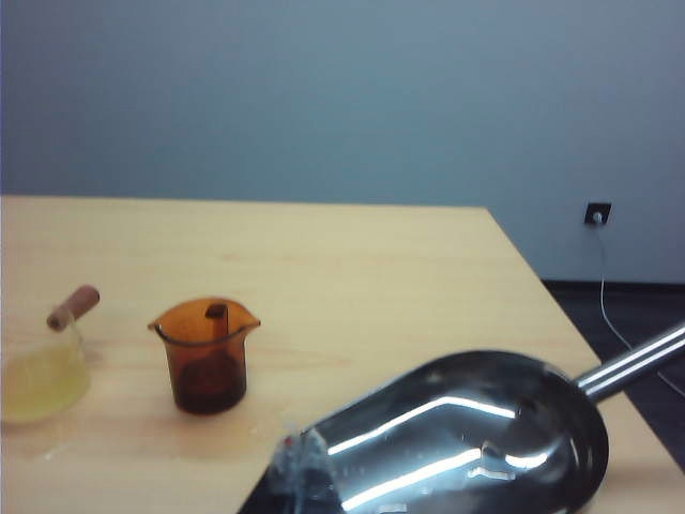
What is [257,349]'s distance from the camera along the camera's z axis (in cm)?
39.7

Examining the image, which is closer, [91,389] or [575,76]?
[91,389]

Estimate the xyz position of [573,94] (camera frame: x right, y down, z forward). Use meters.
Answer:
(0.799, -0.572, 1.743)

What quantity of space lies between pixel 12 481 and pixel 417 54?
5.387ft

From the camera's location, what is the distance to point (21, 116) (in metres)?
1.664

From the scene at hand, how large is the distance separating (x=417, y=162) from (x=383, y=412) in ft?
5.245

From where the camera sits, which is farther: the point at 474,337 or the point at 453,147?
the point at 453,147

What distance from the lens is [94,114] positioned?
1663mm

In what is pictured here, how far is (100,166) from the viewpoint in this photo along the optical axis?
174.4 centimetres

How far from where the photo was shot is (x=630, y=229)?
198.6 cm

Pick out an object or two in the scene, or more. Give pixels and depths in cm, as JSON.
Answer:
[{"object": "shiny metal scoop", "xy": [472, 439], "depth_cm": 27.5}]

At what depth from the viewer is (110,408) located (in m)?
0.333

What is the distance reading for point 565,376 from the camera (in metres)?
0.283

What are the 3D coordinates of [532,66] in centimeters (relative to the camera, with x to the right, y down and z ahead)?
(63.5, -65.1, 169.1)

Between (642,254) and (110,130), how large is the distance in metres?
2.117

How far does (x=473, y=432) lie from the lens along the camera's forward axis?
0.278m

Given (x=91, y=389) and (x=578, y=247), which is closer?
(x=91, y=389)

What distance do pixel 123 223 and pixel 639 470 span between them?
0.601 meters
